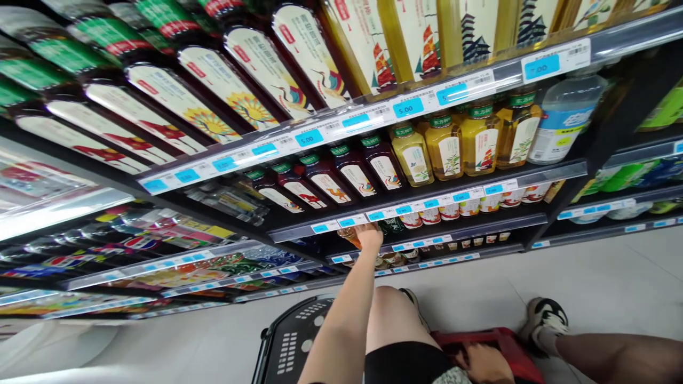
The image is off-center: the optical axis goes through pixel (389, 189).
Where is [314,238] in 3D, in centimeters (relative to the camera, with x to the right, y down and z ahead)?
(-35.3, 30.6, 80.0)

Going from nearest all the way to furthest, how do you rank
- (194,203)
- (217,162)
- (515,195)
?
(217,162) → (194,203) → (515,195)

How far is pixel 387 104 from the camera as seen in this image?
240mm

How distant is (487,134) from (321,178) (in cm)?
38.8

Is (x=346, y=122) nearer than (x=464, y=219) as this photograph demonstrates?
Yes

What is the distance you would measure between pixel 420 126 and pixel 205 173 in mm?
461

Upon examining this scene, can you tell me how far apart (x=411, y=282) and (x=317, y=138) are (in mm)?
1065

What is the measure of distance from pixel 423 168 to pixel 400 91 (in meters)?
0.225

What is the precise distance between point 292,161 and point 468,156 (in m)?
0.435

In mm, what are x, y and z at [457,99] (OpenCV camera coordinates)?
(96, -169, 237)

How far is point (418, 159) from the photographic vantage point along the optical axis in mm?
398

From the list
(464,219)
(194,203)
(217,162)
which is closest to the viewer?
(217,162)

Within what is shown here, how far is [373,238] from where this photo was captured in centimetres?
49.3

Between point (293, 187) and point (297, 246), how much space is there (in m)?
0.362

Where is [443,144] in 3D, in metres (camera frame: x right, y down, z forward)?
(0.119, -0.132, 0.374)

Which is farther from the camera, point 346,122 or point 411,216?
point 411,216

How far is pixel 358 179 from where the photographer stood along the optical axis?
16.57 inches

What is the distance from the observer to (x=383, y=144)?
382 mm

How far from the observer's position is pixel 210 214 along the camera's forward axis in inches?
16.67

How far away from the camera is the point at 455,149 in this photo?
0.384 meters

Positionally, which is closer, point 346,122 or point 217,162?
point 346,122

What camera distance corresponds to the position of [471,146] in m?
0.378

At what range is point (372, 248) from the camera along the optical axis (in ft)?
1.543
